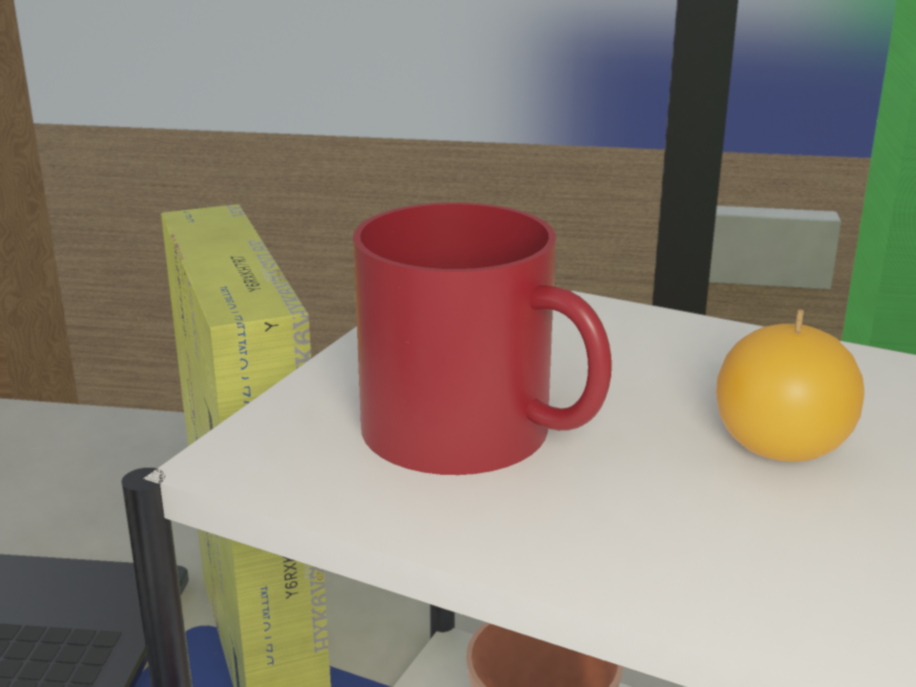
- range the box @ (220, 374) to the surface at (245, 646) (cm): 18.7
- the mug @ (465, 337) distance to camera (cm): 46.2
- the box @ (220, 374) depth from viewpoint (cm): 61.8
